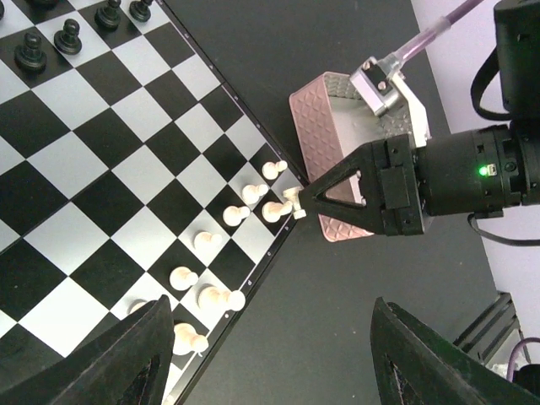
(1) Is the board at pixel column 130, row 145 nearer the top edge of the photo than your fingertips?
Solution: Yes.
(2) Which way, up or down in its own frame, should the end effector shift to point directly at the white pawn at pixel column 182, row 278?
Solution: Shift down.
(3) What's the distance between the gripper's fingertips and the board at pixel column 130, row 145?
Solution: I estimate 181 millimetres.
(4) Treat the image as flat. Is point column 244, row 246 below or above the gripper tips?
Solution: Point column 244, row 246 appears above the gripper tips in the image.
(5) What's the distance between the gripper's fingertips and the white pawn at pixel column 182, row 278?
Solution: I estimate 141 millimetres.
